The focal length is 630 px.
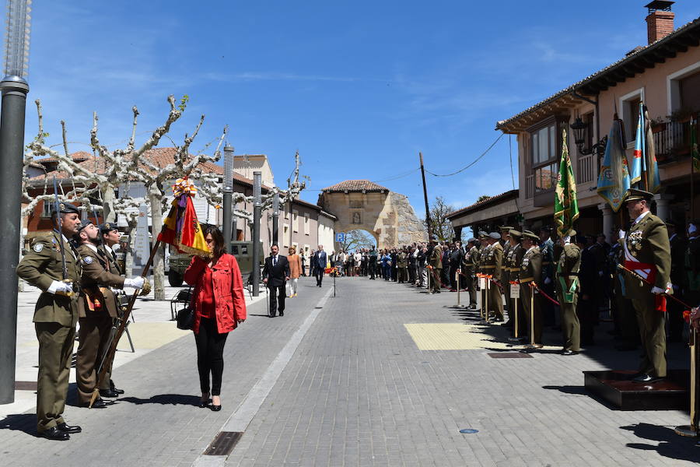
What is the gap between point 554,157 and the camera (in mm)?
24172

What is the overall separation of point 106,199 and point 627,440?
1826 centimetres

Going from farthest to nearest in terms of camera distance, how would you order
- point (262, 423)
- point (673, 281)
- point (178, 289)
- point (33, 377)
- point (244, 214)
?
point (244, 214) > point (178, 289) > point (673, 281) > point (33, 377) > point (262, 423)

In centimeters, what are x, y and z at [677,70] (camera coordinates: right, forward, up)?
(932, 1777, 463)

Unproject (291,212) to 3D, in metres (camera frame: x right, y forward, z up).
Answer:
(-5.18, 55.19, 1.82)

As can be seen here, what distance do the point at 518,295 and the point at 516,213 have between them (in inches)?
766

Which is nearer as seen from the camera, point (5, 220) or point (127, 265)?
point (5, 220)

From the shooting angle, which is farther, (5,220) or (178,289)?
(178,289)

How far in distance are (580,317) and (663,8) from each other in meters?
17.6

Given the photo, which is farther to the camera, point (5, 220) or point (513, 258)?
point (513, 258)

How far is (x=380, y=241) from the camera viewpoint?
65.1 metres

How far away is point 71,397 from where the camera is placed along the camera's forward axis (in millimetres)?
6730

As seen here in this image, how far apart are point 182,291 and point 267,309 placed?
29.7 ft

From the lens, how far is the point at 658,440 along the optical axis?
197 inches

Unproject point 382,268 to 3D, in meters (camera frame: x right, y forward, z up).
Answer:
(2.16, 41.88, -2.37)

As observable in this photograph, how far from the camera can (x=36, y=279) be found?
16.9 ft

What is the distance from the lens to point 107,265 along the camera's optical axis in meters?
6.55

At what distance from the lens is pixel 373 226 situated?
212 feet

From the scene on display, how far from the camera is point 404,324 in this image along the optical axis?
13672 mm

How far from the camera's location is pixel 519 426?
546 centimetres

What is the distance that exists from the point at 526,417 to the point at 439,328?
7.06 metres

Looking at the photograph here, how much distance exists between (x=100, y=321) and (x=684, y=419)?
18.7 feet

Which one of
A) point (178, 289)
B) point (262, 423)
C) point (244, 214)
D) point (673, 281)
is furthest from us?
point (244, 214)
